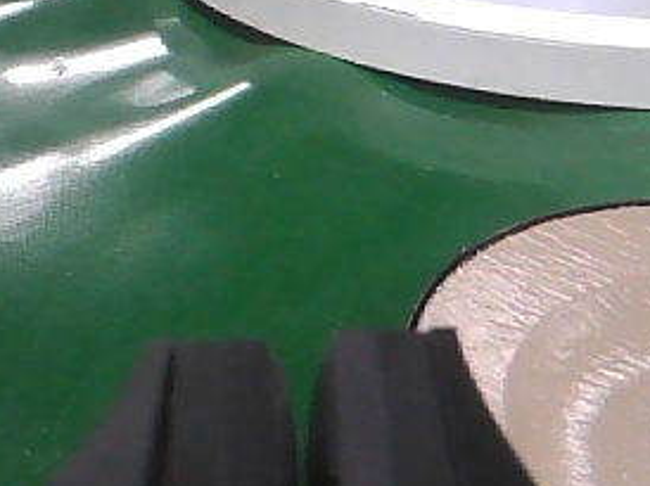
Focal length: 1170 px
The spot at pixel <269, 451> lies at roughly 102 mm from the camera.
The depth of the spot at pixel <627, 420> is 322 mm.
From the look of it, the spot at pixel <504, 124> is 529 mm from the camera.
The z-distance from the camera to the spot at pixel <489, 371> is 320 mm.
The spot at pixel <340, 238> has a depth from the camera of 439 mm.
As the crow flies, the spot at pixel <96, 65> to the spot at pixel <608, 252> is 298 mm.
The spot at pixel <96, 65> appears at a camera distance of 564 mm.
The spot at pixel <608, 252> sits 359 mm from the camera.
